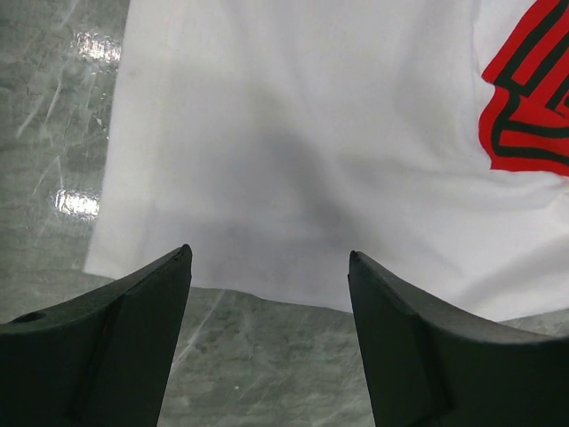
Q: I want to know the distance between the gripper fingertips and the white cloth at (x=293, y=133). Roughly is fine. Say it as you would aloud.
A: Three inches.
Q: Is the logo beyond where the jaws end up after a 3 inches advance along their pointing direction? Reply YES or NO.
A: YES.
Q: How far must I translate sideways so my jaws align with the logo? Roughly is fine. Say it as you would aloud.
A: Right: six inches.
